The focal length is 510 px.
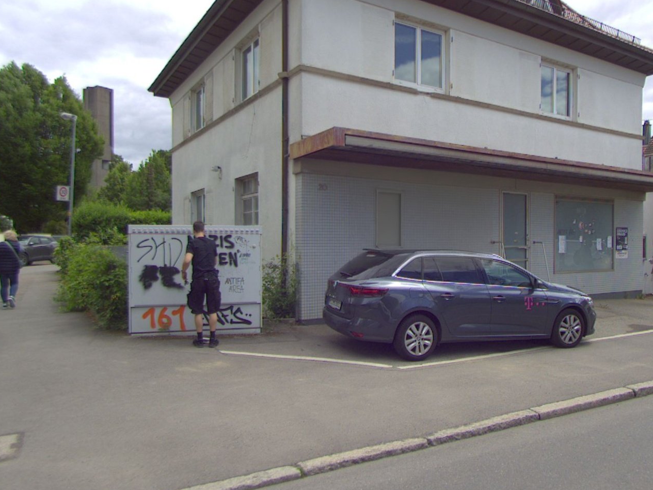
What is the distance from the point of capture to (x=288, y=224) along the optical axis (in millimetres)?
9370

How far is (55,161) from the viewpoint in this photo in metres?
32.3

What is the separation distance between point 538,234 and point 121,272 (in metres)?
9.32

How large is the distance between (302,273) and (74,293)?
4.67 meters

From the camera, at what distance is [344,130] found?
7881 millimetres

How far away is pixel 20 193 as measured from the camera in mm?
30961

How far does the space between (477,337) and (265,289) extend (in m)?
3.72

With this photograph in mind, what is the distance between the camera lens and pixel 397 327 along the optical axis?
680 cm

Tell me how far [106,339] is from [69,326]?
1478 mm

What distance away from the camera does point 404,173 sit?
33.1ft

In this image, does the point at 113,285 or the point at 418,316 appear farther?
the point at 113,285

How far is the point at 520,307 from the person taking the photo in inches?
295

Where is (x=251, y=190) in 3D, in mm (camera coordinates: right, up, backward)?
(-1668, 1170, -11450)

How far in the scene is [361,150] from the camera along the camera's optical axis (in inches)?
328

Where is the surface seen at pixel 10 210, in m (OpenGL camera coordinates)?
(-19.15, 2.02, -31.93)

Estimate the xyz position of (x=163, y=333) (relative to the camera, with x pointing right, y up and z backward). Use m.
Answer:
(-2.50, -1.32, -7.99)

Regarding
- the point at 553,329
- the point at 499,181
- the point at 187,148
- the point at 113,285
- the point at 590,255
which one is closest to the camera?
the point at 553,329

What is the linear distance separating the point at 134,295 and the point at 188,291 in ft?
3.71

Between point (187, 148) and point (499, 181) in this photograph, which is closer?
point (499, 181)

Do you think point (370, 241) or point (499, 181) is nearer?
point (370, 241)

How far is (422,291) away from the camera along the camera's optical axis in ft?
23.1

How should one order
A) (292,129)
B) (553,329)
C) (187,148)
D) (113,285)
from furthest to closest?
(187,148)
(292,129)
(113,285)
(553,329)

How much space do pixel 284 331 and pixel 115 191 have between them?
6560cm
